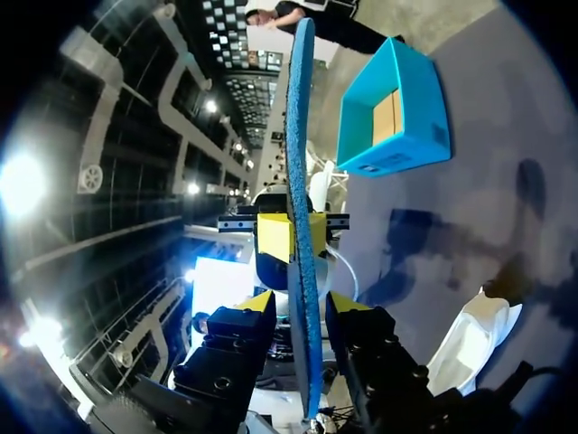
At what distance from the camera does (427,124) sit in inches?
10.58

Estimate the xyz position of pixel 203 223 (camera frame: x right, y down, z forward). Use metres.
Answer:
(-3.703, 0.054, 6.518)

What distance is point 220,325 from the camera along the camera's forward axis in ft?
0.241

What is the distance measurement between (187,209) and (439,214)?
693.5 centimetres

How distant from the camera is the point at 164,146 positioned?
4.241m

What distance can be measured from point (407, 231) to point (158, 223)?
624.5 centimetres

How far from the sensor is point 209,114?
5.739 m

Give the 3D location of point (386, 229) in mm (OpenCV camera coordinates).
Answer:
(252, 20, 523)

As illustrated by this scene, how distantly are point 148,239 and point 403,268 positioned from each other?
20.073 feet

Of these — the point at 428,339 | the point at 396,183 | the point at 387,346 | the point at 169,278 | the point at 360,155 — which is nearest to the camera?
the point at 387,346

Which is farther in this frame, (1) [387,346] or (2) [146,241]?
(2) [146,241]

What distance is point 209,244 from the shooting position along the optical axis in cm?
632.6

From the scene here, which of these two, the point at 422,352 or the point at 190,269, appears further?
the point at 190,269

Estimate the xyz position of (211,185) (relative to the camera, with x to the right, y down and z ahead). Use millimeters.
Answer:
(-3475, -1411, 6685)

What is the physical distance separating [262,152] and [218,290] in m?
6.025

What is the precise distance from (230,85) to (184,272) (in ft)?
24.349

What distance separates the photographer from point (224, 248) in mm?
6298

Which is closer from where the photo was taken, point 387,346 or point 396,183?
point 387,346

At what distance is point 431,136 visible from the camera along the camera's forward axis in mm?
272

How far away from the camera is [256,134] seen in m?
6.990

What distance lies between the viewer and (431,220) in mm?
350

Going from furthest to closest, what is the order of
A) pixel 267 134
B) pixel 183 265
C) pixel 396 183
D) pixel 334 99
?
pixel 267 134
pixel 183 265
pixel 334 99
pixel 396 183

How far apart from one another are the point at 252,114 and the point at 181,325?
29.322 ft
